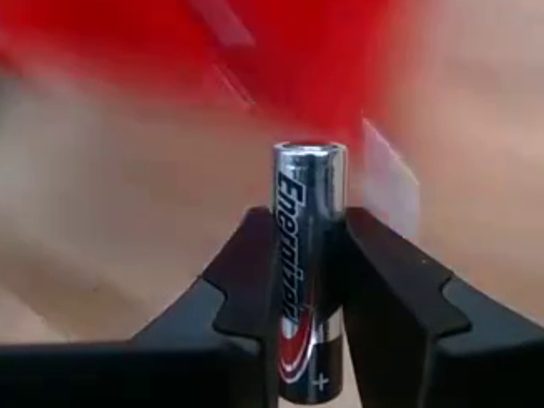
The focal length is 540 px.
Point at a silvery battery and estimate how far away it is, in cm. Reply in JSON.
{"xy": [310, 164], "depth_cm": 9.3}
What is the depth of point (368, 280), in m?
0.082
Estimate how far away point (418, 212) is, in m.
0.220
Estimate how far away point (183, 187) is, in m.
0.306
